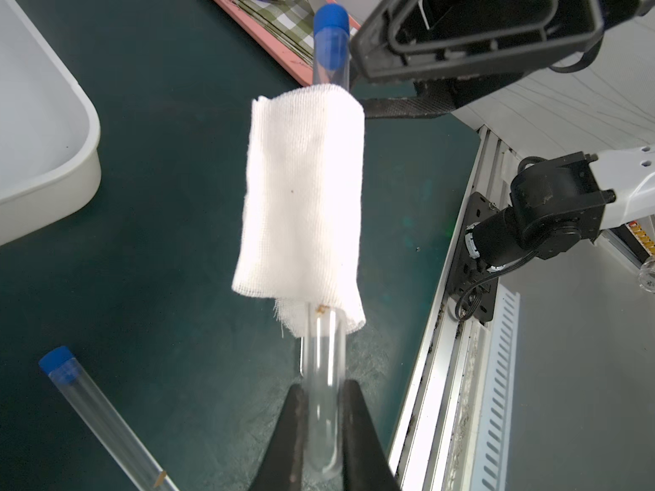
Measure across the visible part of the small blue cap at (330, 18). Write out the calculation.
Physical size ≈ 1.3 cm
Endpoints: (314, 19), (348, 17)
Apparent size = √((348 - 314)² + (19 - 17)²) = 34 px
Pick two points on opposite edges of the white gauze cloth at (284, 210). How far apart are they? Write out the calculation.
Physical size ≈ 4.1 cm
Endpoints: (243, 211), (360, 210)
Apparent size = √((360 - 243)² + (211 - 210)²) = 117 px
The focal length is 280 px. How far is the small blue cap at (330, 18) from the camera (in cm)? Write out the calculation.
Depth = focal length · physical size / apparent size = 280 · 1.3 / 34 = 10.7 cm
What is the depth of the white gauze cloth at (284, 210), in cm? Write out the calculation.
Depth = focal length · physical size / apparent size = 280 · 4.1 / 117 = 9.8 cm
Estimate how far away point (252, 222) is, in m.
0.099
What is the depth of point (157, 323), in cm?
22.4
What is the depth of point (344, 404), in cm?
8.3
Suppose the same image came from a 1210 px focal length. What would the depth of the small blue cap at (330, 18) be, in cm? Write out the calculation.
Depth = focal length · physical size / apparent size = 1210 · 1.3 / 34 = 46.3 cm
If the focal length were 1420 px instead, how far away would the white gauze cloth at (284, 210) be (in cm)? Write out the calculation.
Depth = focal length · physical size / apparent size = 1420 · 4.1 / 117 = 49.8 cm
